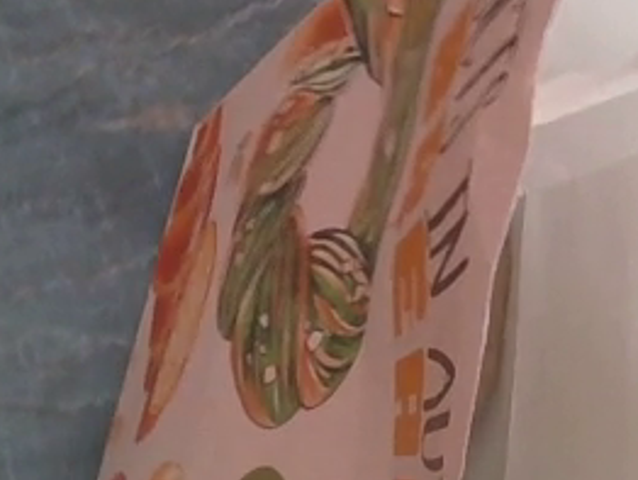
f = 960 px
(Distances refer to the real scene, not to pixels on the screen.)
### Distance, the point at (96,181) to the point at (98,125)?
2.1 centimeters

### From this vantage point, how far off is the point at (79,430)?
33.8 centimeters

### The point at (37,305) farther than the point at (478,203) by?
24.5 centimeters

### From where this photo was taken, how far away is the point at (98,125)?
36.1 centimeters

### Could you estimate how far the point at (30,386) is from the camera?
33.8 centimeters

